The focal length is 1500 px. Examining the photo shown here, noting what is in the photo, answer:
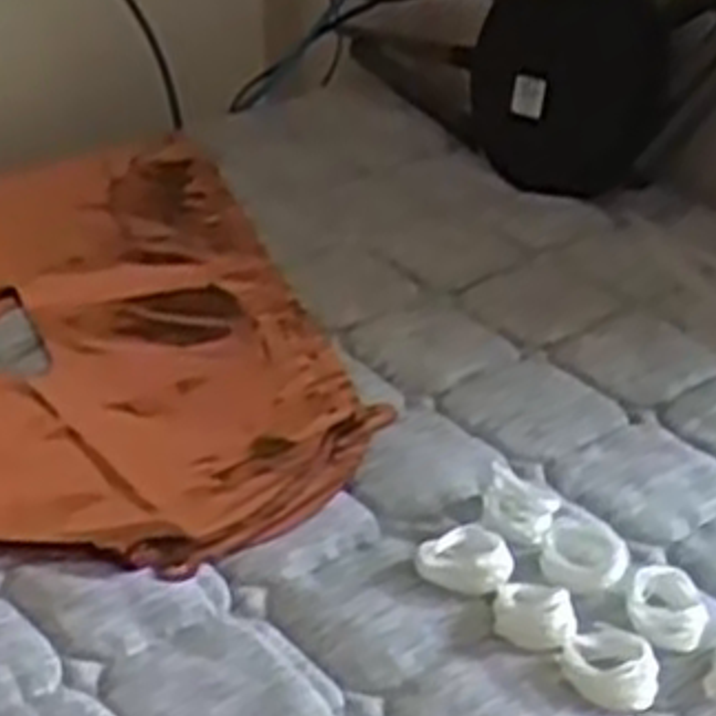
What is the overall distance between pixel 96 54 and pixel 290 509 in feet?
1.411

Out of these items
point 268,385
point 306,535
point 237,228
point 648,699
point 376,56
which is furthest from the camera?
point 376,56

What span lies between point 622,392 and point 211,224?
0.708 feet

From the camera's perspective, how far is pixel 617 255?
0.703 meters

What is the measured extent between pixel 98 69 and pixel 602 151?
31.4 centimetres

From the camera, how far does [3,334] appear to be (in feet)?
2.131

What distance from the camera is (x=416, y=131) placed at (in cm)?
83.2

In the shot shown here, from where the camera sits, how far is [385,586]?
508mm

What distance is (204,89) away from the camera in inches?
40.39

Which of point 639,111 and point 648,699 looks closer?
point 648,699

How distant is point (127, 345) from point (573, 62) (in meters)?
0.267

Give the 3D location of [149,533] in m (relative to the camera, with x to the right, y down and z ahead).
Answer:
(-0.075, 0.063, 0.533)

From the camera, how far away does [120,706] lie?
46.7cm

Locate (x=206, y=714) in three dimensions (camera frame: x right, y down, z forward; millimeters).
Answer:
(-47, 112, 462)

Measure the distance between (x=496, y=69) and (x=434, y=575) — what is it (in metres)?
0.355

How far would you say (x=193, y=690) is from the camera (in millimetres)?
471

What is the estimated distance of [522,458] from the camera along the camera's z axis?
582 mm

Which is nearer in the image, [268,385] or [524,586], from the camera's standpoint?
[524,586]

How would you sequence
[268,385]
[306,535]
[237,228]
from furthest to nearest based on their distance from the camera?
[237,228], [268,385], [306,535]

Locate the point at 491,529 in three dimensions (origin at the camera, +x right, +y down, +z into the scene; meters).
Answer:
(0.047, 0.060, 0.524)

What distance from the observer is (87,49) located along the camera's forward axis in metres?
0.885

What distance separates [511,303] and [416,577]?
20.0 centimetres

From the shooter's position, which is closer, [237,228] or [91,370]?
[91,370]
